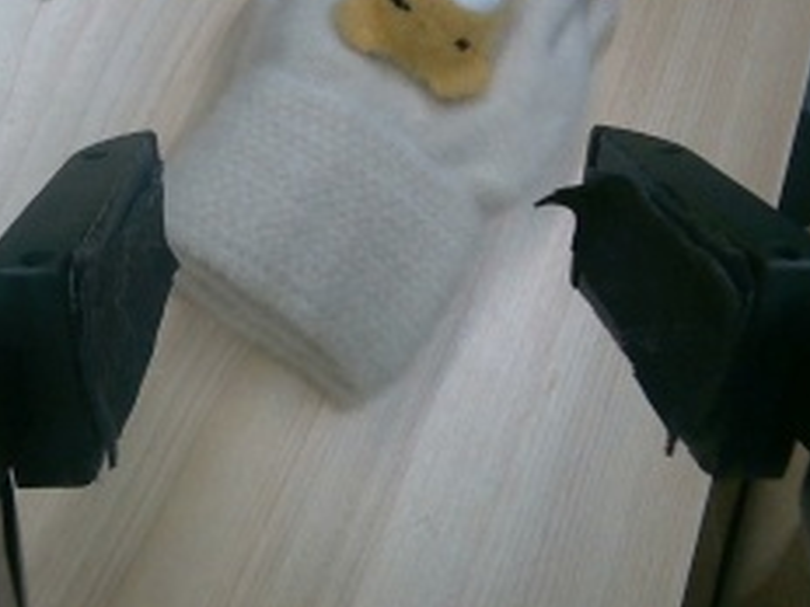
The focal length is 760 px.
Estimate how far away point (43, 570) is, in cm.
17.5
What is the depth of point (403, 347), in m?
0.181
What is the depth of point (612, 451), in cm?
20.9
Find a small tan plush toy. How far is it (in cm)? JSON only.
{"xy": [420, 15], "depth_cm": 17.7}
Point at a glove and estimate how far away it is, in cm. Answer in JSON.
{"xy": [343, 176], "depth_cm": 17.3}
